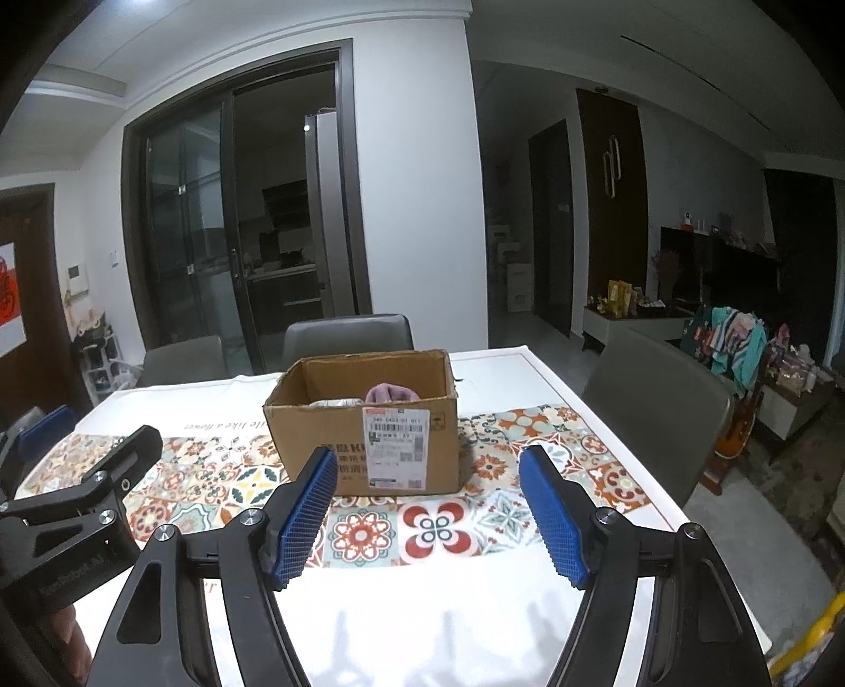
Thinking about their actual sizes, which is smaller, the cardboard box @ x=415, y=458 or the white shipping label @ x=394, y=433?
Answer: white shipping label
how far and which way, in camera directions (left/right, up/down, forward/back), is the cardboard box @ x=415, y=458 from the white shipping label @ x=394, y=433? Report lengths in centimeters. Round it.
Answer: 2 to the right, 4 down and 2 forward
